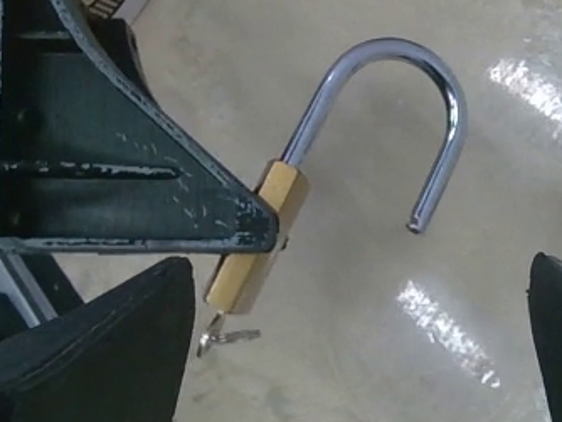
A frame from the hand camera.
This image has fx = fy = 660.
Next, the distance between pixel (x=150, y=7) and pixel (x=130, y=283). Use cm. Tell me briefly.
Answer: Best guess: 41.0 centimeters.
Which has more distance from the camera: pixel (x=31, y=116) or pixel (x=150, y=7)? Tell me briefly.
Answer: Farther: pixel (x=150, y=7)
Estimate the camera's range to pixel (x=453, y=184). Use cm. Tell me briefly.
Answer: I'd say 34.1 centimeters.
Along the camera's depth axis, how much farther is pixel (x=355, y=305) than pixel (x=150, y=290)? Use cm. Tell me briefly.
Answer: My estimate is 24.3 centimeters.
